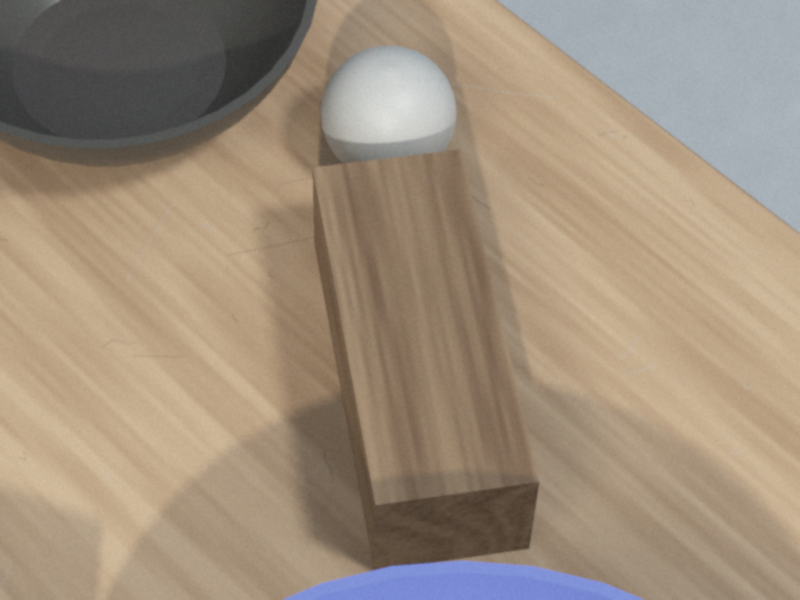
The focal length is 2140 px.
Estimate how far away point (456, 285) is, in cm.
57.4
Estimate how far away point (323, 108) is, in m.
0.623
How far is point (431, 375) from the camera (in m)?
0.558
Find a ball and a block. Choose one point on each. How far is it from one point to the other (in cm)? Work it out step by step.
Ball: pixel (387, 106), depth: about 60.8 cm
Block: pixel (422, 361), depth: about 56.1 cm
Offset in the image plane: about 7.2 cm
Depth offset = 60.8 - 56.1 = 4.7 cm
Straight-line distance = sqrt(offset in the image plane^2 + depth offset^2) = sqrt(7.2^2 + 4.7^2) = 8.6 cm
